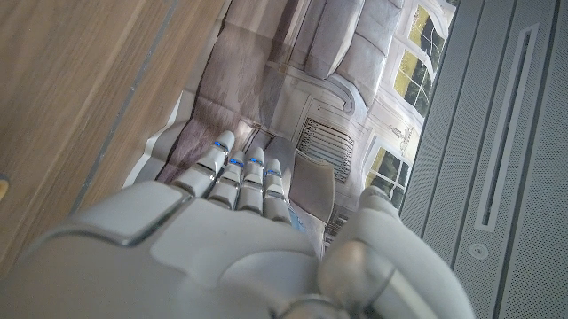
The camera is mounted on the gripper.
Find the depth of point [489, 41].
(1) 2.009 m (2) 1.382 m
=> (2) 1.382 m
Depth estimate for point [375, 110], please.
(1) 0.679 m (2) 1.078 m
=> (1) 0.679 m
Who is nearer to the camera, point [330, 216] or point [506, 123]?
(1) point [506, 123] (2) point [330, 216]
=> (2) point [330, 216]
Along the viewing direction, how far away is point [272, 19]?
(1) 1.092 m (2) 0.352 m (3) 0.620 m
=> (3) 0.620 m
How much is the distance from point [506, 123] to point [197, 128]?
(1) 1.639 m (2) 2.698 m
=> (1) 1.639 m
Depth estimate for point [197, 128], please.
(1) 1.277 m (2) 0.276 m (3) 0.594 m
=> (3) 0.594 m
